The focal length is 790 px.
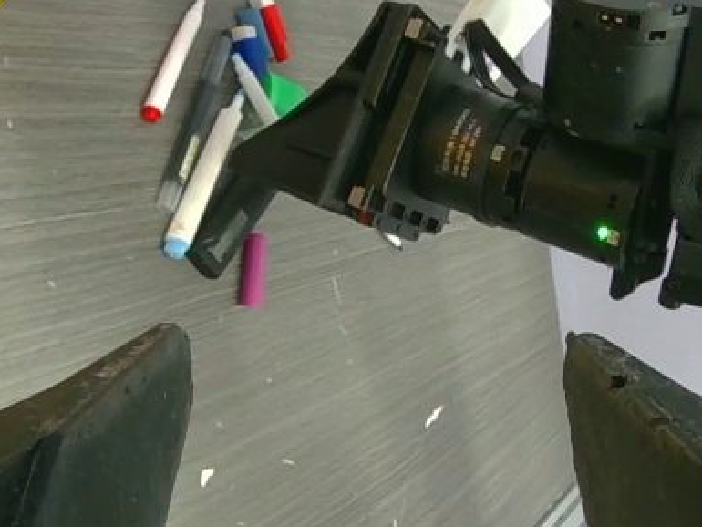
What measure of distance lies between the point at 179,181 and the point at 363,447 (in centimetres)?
22.3

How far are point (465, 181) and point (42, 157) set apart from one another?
186mm

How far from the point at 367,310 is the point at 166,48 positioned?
221 mm

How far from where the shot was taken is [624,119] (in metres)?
0.288

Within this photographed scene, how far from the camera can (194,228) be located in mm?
406

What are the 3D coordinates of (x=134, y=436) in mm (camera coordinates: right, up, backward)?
(-31, -25, -117)

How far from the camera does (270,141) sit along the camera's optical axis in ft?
1.299

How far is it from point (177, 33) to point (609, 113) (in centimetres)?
23.6

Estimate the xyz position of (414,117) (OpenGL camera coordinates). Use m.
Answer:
(0.028, 0.064, -0.342)

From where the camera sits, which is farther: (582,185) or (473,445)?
(473,445)

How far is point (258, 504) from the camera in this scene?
44.1cm

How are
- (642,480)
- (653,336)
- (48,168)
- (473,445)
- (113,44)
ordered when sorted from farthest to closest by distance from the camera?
(653,336) > (473,445) > (113,44) > (48,168) > (642,480)

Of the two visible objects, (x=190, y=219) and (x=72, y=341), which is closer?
(x=72, y=341)

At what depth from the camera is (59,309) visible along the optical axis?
1.156ft

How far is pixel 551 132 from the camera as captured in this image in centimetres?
32.0

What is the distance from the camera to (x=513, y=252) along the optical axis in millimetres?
747

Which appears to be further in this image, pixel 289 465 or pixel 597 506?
pixel 289 465

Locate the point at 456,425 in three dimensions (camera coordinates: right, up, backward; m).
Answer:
(0.085, -0.129, -0.630)

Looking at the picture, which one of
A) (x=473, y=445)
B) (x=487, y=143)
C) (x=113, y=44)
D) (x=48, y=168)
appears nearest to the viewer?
(x=487, y=143)

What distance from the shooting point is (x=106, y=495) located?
10.6cm

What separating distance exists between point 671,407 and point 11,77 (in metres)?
0.322

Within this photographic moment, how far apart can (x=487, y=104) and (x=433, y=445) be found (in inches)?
13.05

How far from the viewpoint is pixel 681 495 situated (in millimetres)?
88
